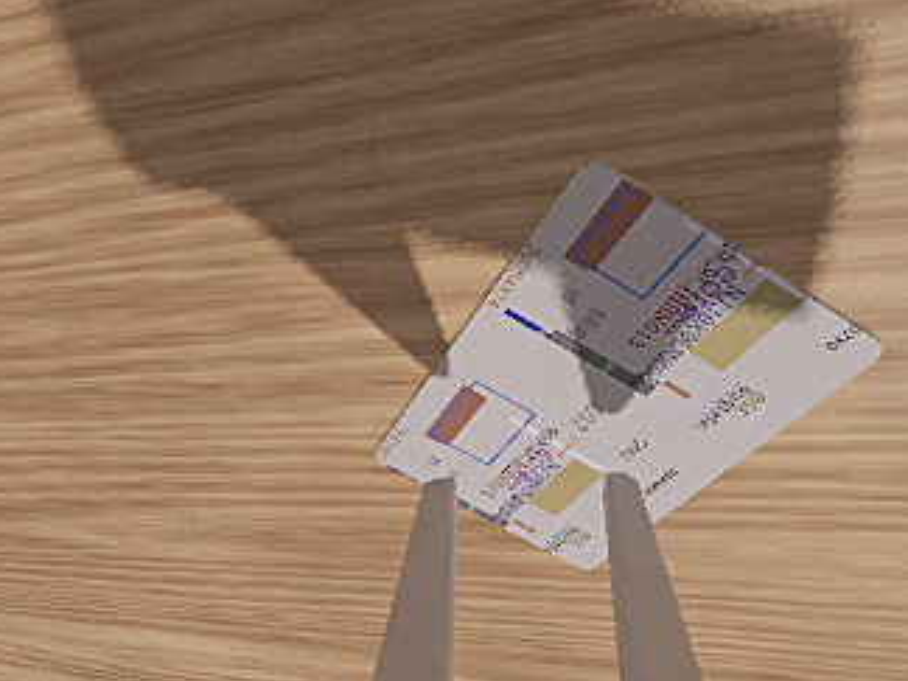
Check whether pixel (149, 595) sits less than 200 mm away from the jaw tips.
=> Yep
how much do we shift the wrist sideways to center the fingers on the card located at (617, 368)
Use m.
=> 0.015 m to the right
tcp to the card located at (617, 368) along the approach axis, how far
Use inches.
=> 0.6 in
